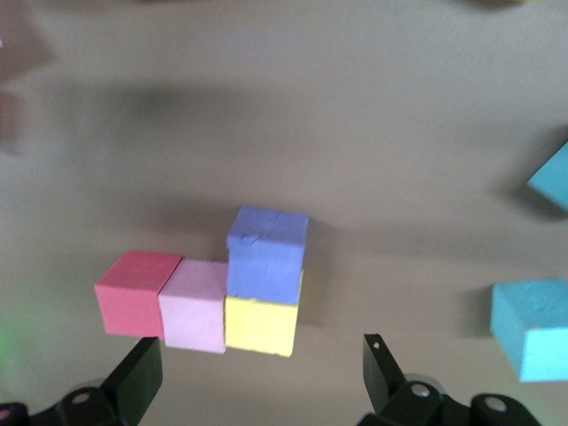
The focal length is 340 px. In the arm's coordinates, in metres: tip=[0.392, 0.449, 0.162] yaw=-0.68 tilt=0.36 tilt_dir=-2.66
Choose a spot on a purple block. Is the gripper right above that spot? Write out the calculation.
Purple block: at (266, 254)
Going straight down, the gripper lands at: (298, 203)
Gap right in the image ≈ -0.019 m
Gap up in the image ≈ -0.021 m
Image right, in the arm's axes = (cos(yaw), sin(yaw)) = (cos(-0.68), sin(-0.68)) = (0.778, -0.629)
Image up, in the arm's axes = (-sin(yaw), cos(yaw)) = (0.629, 0.778)
Move = gap right × image right + gap up × image up = -0.019 × (0.778, -0.629) + (-0.021) × (0.629, 0.778) = (-0.028, -0.004) m
New position = tip + move = (0.392, 0.449) + (-0.028, -0.004) = (0.364, 0.445) m
Distance to move = √((-0.028)² + (-0.004)²) = 0.028 m
Lined up (within 0.02 m)? 0.028 ≥ 0.02, so no
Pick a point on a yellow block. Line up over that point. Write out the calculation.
Yellow block: at (263, 326)
Going straight down, the gripper lands at: (298, 203)
Gap right in the image ≈ -0.025 m
Gap up in the image ≈ -0.093 m
Image right, in the arm's axes = (cos(yaw), sin(yaw)) = (cos(-0.68), sin(-0.68)) = (0.778, -0.629)
Image up, in the arm's axes = (-sin(yaw), cos(yaw)) = (0.629, 0.778)
Move = gap right × image right + gap up × image up = -0.025 × (0.778, -0.629) + (-0.093) × (0.629, 0.778) = (-0.078, -0.057) m
New position = tip + move = (0.392, 0.449) + (-0.078, -0.057) = (0.314, 0.392) m
Distance to move = √((-0.078)² + (-0.057)²) = 0.097 m
Lined up before the move (within 0.02 m)? 0.097 ≥ 0.02, so no
